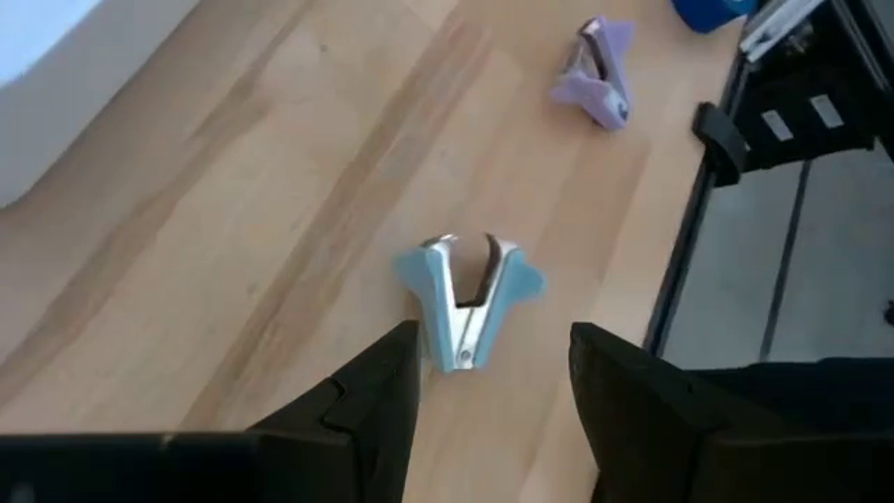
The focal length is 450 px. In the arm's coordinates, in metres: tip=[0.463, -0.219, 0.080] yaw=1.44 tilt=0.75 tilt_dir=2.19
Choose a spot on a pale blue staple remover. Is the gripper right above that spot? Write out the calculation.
Pale blue staple remover: at (464, 323)
Where the gripper would land: (366, 329)
Gap right in the picture ≈ 0.032 m
Gap up in the picture ≈ 0.001 m
Picture right, in the arm's axes = (cos(yaw), sin(yaw)) = (cos(1.44), sin(1.44)) = (0.130, 0.991)
Picture up, in the arm's axes = (-sin(yaw), cos(yaw)) = (-0.991, 0.130)
Move = gap right · picture right + gap up · picture up = 0.032 · (0.130, 0.991) + 0.001 · (-0.991, 0.130) = (0.003, 0.032) m
Goal = tip + move = (0.463, -0.219) + (0.003, 0.032) = (0.466, -0.187) m
Distance to move = √(0.003² + 0.032²) = 0.032 m
Lined up (within 0.02 m)? 0.032 ≥ 0.02, so no
